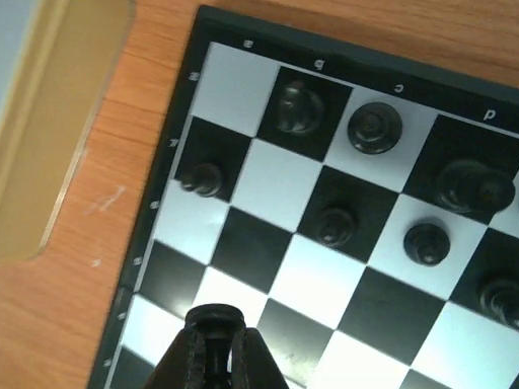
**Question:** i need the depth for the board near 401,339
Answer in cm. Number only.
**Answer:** 15.8

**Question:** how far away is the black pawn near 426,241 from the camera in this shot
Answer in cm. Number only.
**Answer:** 14.5

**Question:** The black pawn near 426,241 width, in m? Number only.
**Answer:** 0.015

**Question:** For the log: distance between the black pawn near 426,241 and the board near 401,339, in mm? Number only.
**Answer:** 43

